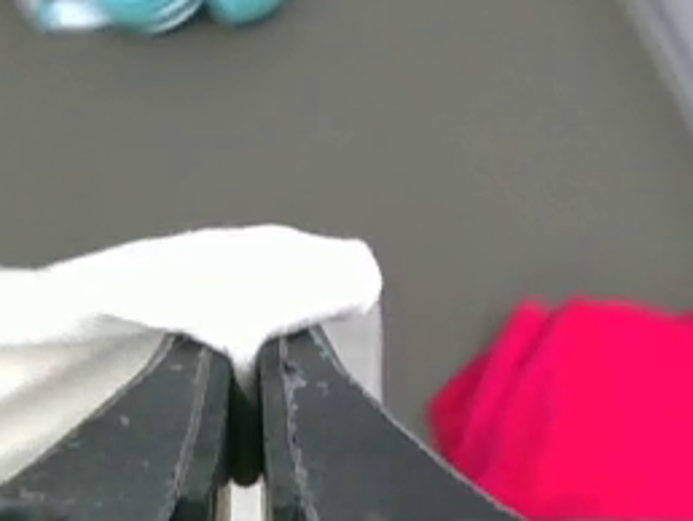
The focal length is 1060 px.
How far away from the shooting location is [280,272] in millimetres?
140

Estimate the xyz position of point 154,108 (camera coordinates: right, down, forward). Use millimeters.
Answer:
(-134, -106, 724)

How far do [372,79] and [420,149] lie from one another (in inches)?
2.67

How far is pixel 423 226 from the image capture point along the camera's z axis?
68.7 centimetres

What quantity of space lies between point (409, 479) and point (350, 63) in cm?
68.7

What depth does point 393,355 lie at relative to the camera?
64.0 centimetres

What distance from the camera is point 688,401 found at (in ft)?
1.896

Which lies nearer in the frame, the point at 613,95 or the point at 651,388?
the point at 651,388

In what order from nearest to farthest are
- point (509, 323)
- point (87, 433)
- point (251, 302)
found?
point (87, 433) < point (251, 302) < point (509, 323)

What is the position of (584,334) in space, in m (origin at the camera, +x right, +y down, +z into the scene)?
(0.129, 0.039, 0.593)

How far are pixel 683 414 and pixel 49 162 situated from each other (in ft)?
1.385

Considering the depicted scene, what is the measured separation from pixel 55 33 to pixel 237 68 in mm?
140

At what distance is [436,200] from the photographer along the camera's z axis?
2.286ft

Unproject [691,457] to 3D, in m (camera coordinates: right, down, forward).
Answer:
(0.177, 0.100, 0.565)

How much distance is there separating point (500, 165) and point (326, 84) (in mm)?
135

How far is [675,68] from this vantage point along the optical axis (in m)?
0.767

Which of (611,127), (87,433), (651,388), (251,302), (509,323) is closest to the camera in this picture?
(87,433)

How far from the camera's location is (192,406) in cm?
9.7

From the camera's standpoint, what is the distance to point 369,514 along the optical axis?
0.247 ft

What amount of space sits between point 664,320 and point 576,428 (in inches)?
3.30

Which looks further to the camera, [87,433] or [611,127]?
[611,127]

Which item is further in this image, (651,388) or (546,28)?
(546,28)

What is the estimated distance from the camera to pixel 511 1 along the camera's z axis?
0.789m
